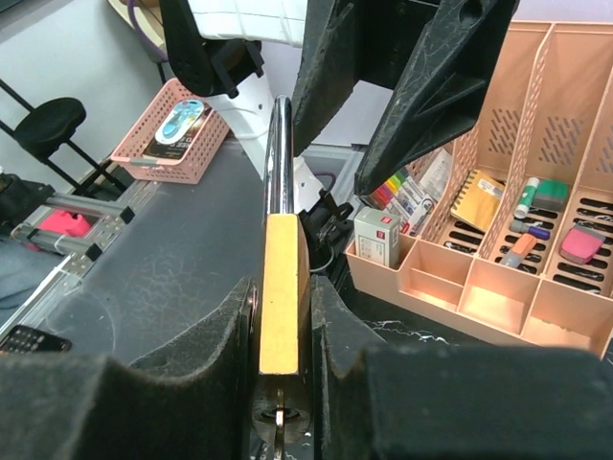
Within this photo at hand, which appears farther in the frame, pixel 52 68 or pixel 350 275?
pixel 52 68

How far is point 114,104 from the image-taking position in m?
2.45

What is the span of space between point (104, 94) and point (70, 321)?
2.01 metres

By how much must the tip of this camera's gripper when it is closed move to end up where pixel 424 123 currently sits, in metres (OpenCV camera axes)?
(0.065, -0.071, 0.052)

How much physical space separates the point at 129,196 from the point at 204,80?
0.61 m

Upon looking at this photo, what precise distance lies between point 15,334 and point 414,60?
2.825 ft

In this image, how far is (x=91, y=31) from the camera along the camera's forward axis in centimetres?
224.5

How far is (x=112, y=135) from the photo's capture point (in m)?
2.46

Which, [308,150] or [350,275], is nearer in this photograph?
[350,275]

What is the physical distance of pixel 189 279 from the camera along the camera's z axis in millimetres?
750

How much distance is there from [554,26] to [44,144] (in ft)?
5.84

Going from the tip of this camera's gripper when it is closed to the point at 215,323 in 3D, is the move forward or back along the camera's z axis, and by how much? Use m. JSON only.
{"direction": "back", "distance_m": 0.053}

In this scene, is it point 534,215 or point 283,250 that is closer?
point 283,250

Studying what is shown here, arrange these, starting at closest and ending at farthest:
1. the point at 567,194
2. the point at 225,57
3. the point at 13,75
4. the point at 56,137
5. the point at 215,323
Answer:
the point at 215,323
the point at 225,57
the point at 567,194
the point at 56,137
the point at 13,75

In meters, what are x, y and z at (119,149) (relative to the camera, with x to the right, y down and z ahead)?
(-0.428, -0.185, 0.949)

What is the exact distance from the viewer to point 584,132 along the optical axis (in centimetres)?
59.3

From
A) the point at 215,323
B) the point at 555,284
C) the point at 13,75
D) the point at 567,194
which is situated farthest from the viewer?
the point at 13,75

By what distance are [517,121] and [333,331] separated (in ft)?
2.16

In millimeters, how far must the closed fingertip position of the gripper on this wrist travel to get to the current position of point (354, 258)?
444

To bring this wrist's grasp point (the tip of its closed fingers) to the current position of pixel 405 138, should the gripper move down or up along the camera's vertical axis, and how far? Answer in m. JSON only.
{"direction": "up", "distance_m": 0.061}

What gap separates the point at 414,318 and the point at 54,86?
2272mm

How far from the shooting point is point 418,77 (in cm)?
17.2

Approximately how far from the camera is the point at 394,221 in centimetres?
55.5

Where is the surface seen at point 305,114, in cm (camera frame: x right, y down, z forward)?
(-0.1, -5.1, 18.6)

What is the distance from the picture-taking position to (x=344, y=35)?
0.19 metres

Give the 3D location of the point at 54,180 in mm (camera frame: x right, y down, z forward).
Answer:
(-1327, -259, 2174)

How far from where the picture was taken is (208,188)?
36.14 inches
